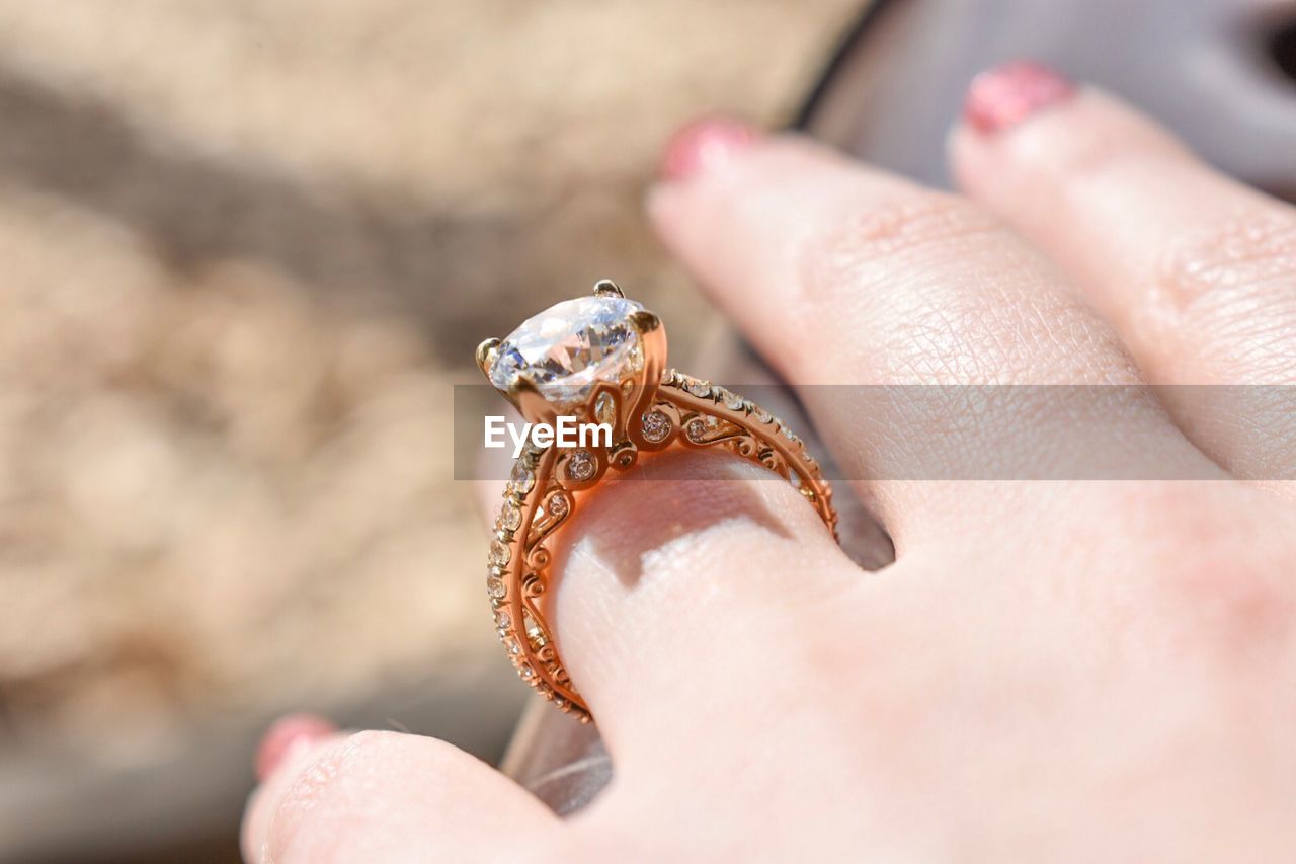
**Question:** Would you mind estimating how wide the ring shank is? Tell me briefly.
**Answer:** The span of the ring shank from edge to edge is 20 mm.

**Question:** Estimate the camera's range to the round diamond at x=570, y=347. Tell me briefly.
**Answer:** Relative to the camera, the round diamond at x=570, y=347 sits at a depth of 102 mm.

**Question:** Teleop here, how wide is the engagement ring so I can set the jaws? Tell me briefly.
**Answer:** The estimated width of the engagement ring is 20 mm.

